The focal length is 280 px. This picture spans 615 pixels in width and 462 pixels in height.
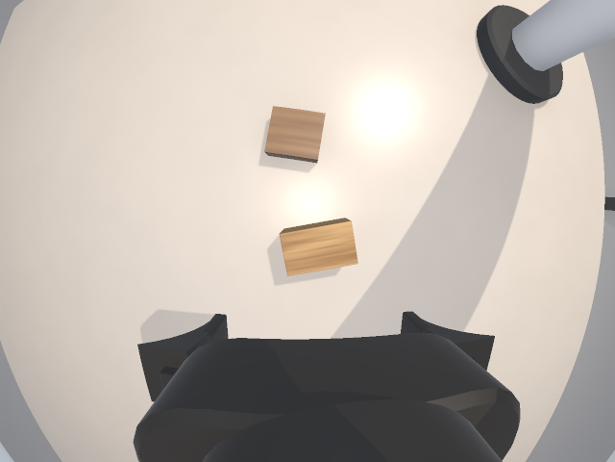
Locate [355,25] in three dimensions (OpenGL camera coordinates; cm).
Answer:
(3.4, 14.7, -15.8)

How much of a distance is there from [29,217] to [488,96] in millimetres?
426

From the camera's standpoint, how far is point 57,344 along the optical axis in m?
0.191

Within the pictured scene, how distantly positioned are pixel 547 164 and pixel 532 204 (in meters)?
0.041

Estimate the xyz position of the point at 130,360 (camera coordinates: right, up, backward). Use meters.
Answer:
(-0.155, -0.113, -0.189)

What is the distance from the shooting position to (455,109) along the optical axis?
0.164 meters

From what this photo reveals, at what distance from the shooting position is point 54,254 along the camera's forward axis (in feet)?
0.589

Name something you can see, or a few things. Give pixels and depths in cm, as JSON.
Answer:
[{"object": "block", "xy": [318, 246], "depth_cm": 14.8}]

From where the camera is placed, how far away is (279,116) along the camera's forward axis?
0.152 m

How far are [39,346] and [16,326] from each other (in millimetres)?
54

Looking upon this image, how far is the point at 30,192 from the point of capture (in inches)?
6.81

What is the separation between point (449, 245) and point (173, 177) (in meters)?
0.196

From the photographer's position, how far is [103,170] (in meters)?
0.171

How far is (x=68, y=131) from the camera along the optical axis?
167mm

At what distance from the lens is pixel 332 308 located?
0.181 meters
